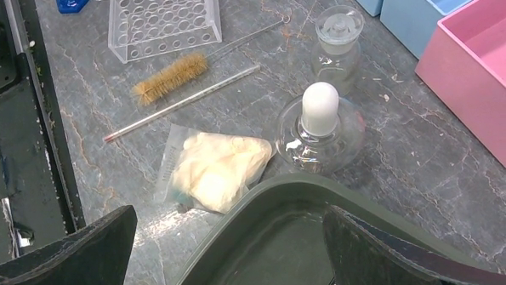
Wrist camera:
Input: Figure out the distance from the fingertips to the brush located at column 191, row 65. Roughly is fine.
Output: ~0.28 metres
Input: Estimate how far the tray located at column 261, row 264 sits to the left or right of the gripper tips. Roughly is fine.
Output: 0.03 metres right
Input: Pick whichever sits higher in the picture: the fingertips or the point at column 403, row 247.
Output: the fingertips
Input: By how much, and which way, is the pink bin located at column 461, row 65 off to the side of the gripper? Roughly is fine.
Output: 0.19 metres right
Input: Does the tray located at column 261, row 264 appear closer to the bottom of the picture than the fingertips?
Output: yes
